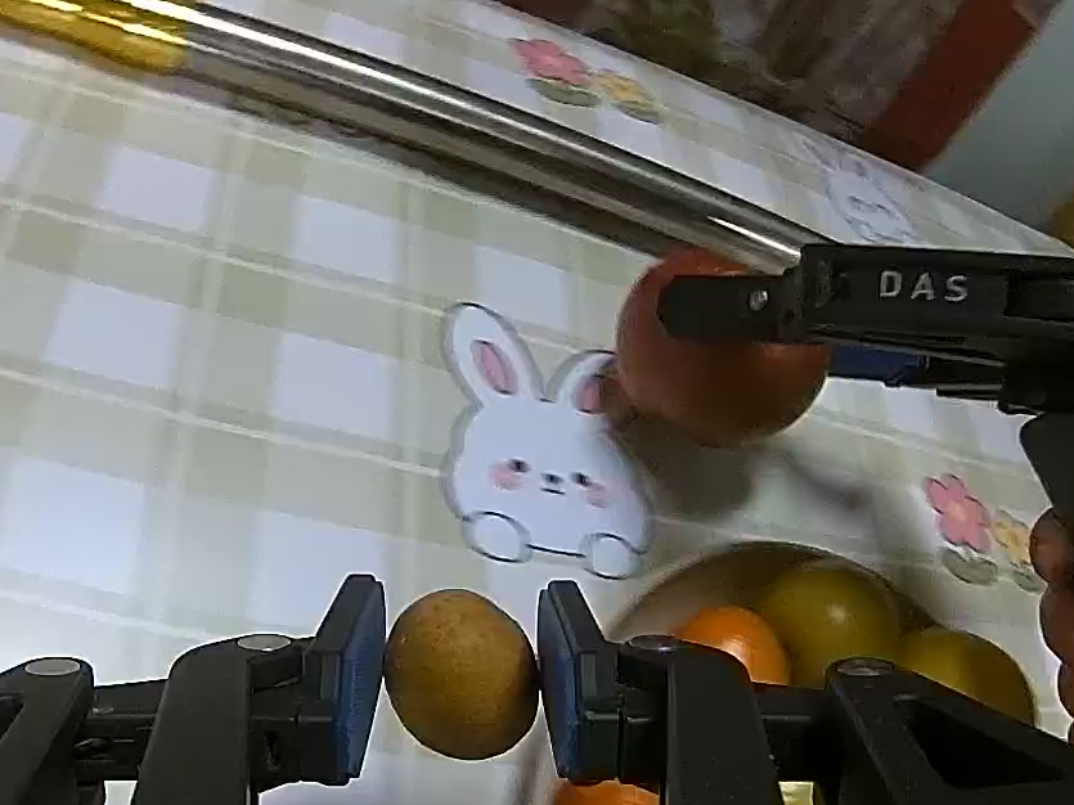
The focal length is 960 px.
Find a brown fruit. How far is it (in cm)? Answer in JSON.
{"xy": [462, 671], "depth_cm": 13.2}
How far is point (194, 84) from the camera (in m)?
0.335
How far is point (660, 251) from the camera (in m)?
0.386
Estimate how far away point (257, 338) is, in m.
0.281
